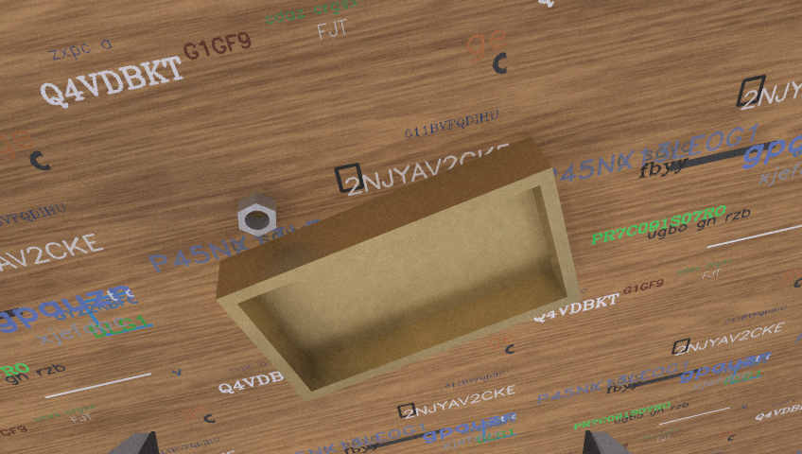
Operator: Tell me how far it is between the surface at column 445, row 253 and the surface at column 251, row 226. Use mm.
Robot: 95
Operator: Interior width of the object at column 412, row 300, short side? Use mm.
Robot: 76
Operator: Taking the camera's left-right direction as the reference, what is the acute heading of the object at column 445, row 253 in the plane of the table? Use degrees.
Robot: 20
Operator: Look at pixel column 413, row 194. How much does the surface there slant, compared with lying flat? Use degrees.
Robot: 90
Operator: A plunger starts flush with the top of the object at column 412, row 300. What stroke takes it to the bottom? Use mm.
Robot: 19
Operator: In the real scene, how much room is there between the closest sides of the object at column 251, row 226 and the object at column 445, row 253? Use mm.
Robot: 11
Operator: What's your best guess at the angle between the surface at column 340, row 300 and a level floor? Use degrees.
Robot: 0
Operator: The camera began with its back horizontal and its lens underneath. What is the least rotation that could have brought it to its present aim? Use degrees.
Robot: 40
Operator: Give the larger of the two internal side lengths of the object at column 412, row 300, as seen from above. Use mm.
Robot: 143
